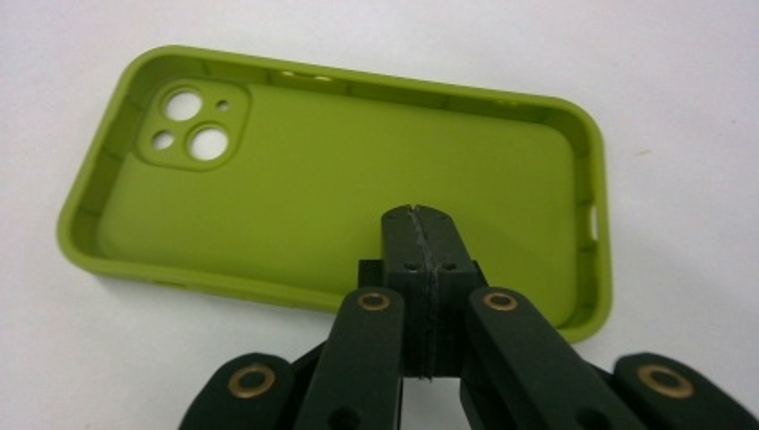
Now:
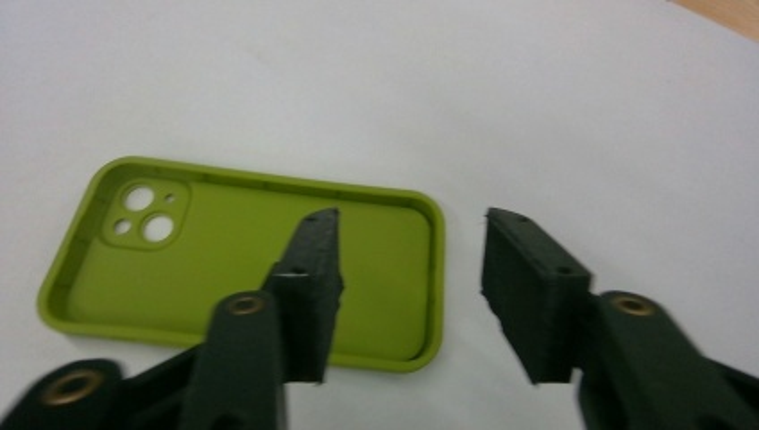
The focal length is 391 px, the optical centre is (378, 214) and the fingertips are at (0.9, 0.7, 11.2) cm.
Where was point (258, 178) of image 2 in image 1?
[338, 78]
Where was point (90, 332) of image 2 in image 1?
[127, 273]
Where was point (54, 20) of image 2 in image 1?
out of view
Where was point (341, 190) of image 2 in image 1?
[450, 97]
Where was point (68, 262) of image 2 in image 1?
[95, 183]
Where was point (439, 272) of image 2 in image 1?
[599, 210]
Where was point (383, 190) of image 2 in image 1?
[512, 98]
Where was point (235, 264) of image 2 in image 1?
[310, 192]
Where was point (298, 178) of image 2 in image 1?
[392, 80]
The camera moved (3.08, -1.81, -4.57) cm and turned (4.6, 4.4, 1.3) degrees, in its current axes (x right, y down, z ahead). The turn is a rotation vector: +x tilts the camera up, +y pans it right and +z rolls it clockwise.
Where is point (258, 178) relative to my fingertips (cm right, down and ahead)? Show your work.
In image 1: (338, 78)
Lens distortion: small
Without the rotation = (338, 78) rotated by (-4.6, -4.4, -1.3) degrees = (306, 112)
Shift in y = 112 - 178 = -66 px
Pixels from centre = 112 - 214 = -102 px
Depth = (focal length * move down - pixels from centre * move ahead) / shift = (391 * (-1.81) - (-102) * (-4.57)) / (-66) = (-707.71 - 466.14) / (-66) = -1173.85 / (-66) = 17.8 cm
Right of the camera = (x - centre x) * depth / focal length = (258 - 378) * 17.8 / 391 = -5.5 cm
Down from the camera = (y - centre y) * depth / focal length = (178 - 214) * 17.8 / 391 = -1.6 cm
Offset = (right, down, depth) - fingertips = (-5.5, -1.6, 17.8) - (0.9, 0.7, 11.2) = (-6.4, -2.3, 6.6) cm
Would closing now pinch that exact spot? no
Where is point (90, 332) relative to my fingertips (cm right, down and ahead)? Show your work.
In image 1: (127, 273)
Lens distortion: small
Without the rotation = (127, 273) rotated by (-4.6, -4.4, -1.3) degrees = (79, 316)
Shift in y = 316 - 332 = -16 px
Pixels from centre = 316 - 214 = 102 px
Depth = (focal length * move down - pixels from centre * move ahead) / shift = (391 * (-1.81) - 102 * (-4.57)) / (-16) = (-707.71 - (-466.14)) / (-16) = -241.57 / (-16) = 15.1 cm
Right of the camera ≈ -11.3 cm
Down from the camera ≈ 4.6 cm
Offset = (right, down, depth) - fingertips = (-11.3, 4.6, 15.1) - (0.9, 0.7, 11.2) = (-12.2, 3.9, 3.9) cm
Would closing now pinch that exact spot? no
